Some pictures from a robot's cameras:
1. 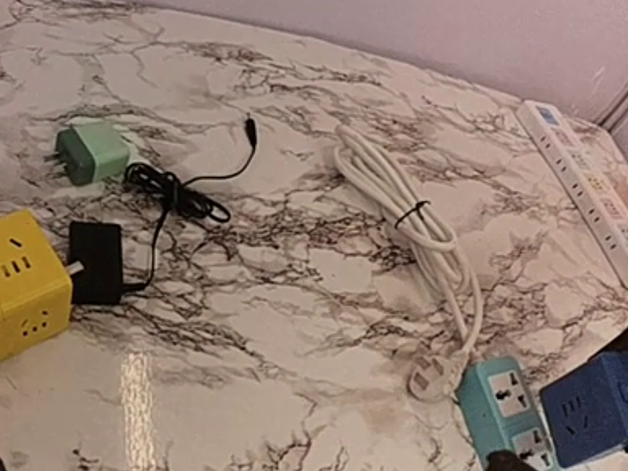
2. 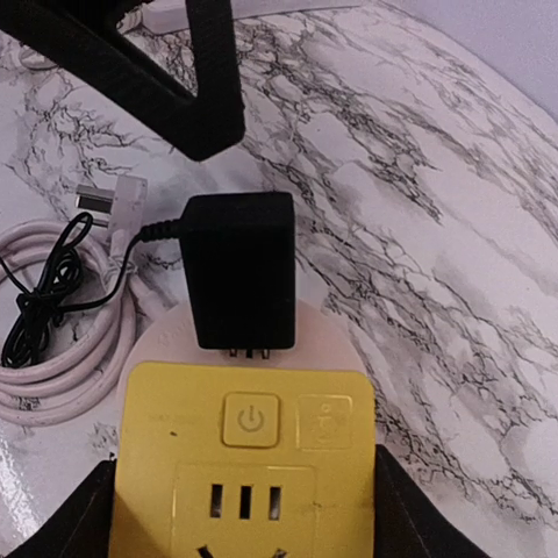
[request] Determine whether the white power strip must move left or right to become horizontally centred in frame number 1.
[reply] Left.
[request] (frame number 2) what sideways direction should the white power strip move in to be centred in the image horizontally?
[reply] Right.
